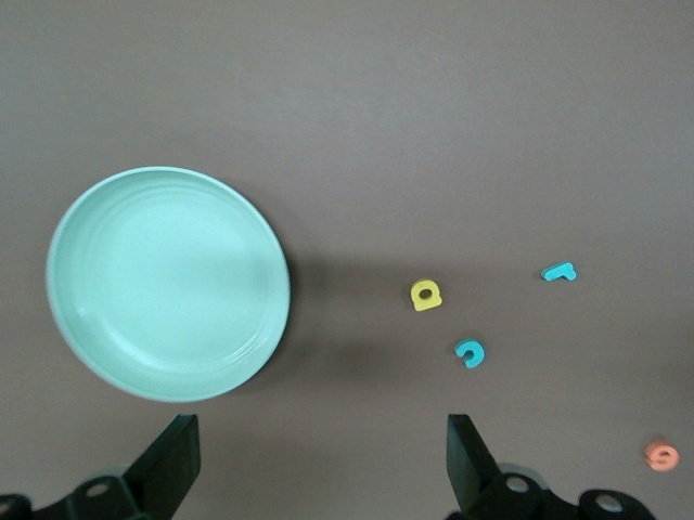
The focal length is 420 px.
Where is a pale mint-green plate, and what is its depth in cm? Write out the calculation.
Position in the image: (167, 276)
Edge pixels: (47, 284), (288, 284)
Apparent size = 288 - 47 = 241 px
True size ≈ 19.8 cm
Distance from the camera = focal length · true size / apparent size = 420 · 19.8 / 241 = 34.5 cm
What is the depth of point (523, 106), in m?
0.338
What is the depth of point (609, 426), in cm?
39.3
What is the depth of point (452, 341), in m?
0.378
